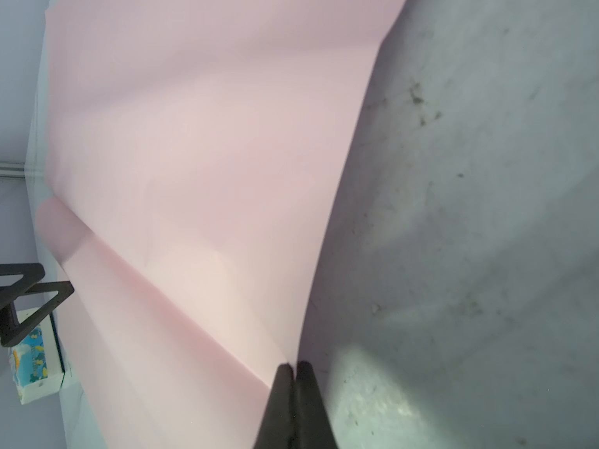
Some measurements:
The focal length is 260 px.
* **hand lateral shift for the pink paper sheet seen at x=207, y=98:** Left by 1.4in
* **TCP to the pink paper sheet seen at x=207, y=98 along tool axis:** 2.5in
